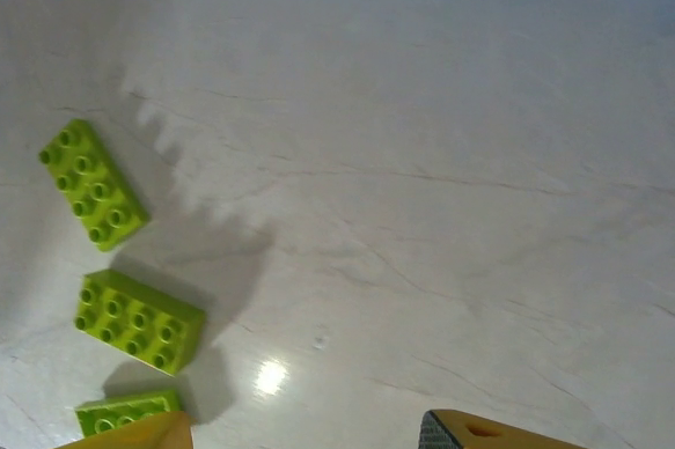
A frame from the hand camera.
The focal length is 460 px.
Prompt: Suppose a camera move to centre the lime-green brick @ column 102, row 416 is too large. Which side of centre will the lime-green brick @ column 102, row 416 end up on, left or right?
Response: right

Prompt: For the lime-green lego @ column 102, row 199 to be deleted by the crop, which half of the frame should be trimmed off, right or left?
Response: left

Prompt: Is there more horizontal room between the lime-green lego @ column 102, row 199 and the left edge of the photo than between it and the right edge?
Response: no

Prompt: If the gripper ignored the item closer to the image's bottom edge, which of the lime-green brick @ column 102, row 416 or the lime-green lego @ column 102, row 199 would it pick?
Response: the lime-green lego

